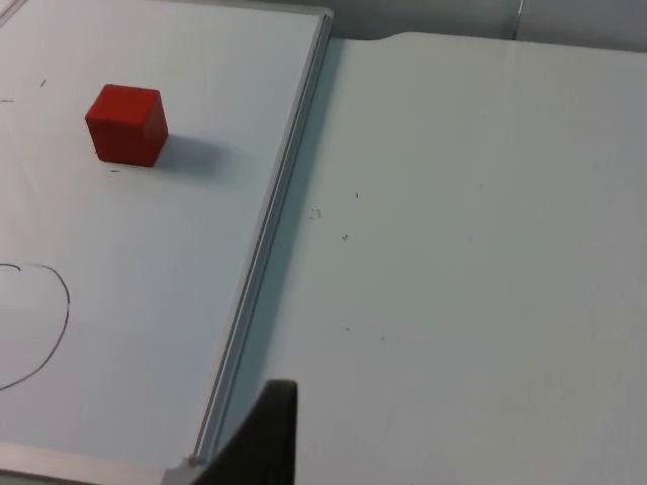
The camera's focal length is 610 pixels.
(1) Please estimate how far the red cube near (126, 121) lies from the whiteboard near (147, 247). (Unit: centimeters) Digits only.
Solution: 10.9
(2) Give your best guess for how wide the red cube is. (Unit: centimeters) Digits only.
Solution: 7.2
